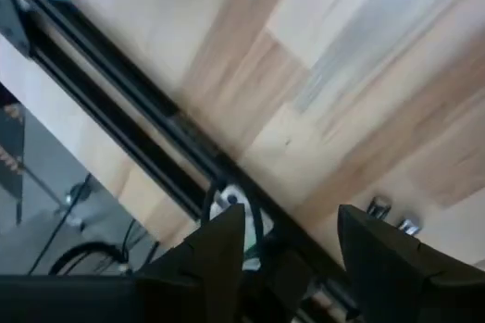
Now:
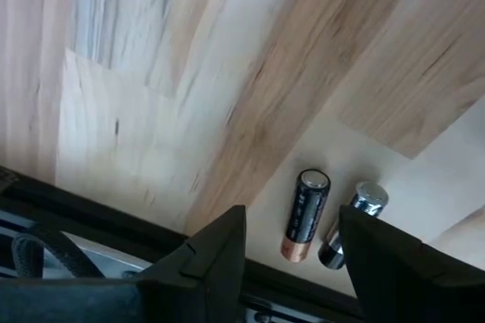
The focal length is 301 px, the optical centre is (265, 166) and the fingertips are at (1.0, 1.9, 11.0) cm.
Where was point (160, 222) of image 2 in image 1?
[280, 201]
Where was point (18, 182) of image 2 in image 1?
[223, 155]
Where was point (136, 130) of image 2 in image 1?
[297, 147]
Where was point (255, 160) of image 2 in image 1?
[352, 183]
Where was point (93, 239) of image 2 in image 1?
[247, 195]
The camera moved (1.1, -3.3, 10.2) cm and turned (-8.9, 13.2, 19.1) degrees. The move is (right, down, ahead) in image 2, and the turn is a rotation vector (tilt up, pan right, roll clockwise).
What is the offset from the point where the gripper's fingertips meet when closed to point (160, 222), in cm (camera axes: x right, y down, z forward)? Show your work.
In image 1: (280, 201)
Lens distortion: small
Without the rotation = (280, 201) rotated by (8.9, -13.2, -19.1) degrees = (214, 160)
Disparity in y = 160 − 222 = -62 px
Pixels from centre = 160 − 166 = -6 px
Depth = (focal length × move down − pixels from centre × move ahead) / disparity = (301 × (-3.3) − (-6) × 10.2) / (-62) = (-993.3 − (-61.2)) / (-62) = -932.1 / (-62) = 15.0 cm
Right of the camera = (x − centre x) × depth / focal length = (160 − 265) × 15.0 / 301 = -5.2 cm
Down from the camera = (y − centre y) × depth / focal length = (222 − 166) × 15.0 / 301 = 2.8 cm
Offset = (right, down, depth) − fingertips = (-5.2, 2.8, 15.0) − (1.0, 1.9, 11.0) = (-6.2, 0.9, 4.0) cm
Between the fingers? no
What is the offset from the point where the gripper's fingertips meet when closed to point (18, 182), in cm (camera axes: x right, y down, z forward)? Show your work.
In image 1: (223, 155)
Lens distortion: small
Without the rotation = (223, 155) rotated by (8.9, -13.2, -19.1) degrees = (139, 134)
Disparity in x = 139 − 18 = 121 px
Pixels from centre = 139 − 265 = -126 px
Depth = (focal length × move right − pixels from centre × move ahead) / disparity = (301 × 1.1 − (-126) × 10.2) / 121 = (331.1 − (-1285.2)) / 121 = 1616.3 / 121 = 13.4 cm
Right of the camera ≈ -11.2 cm
Down from the camera ≈ 0.7 cm
Offset = (right, down, depth) − fingertips = (-11.2, 0.7, 13.4) − (1.0, 1.9, 11.0) = (-12.2, -1.2, 2.4) cm
Between the fingers? no
